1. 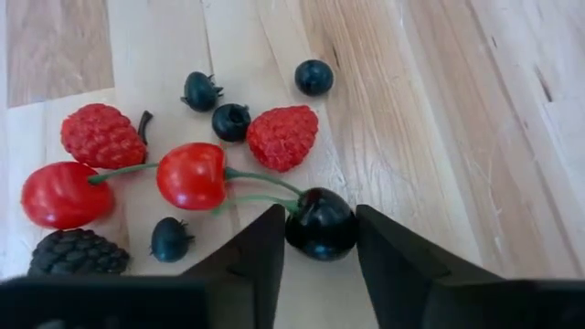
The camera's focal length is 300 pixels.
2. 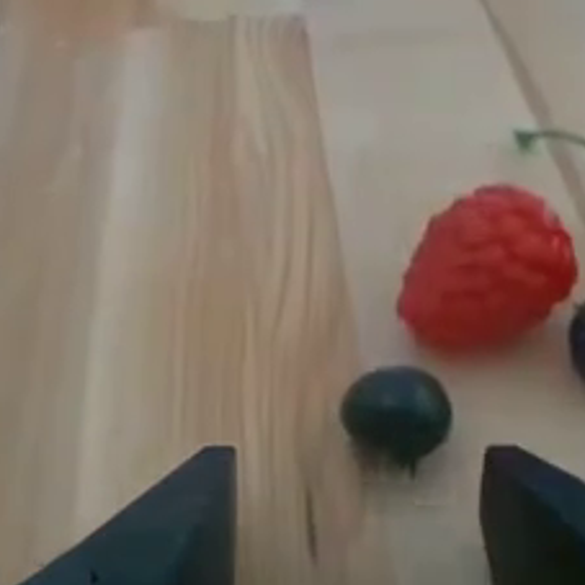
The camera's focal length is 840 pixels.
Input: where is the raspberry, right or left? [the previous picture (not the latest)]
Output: left
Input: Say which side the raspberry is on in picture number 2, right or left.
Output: right
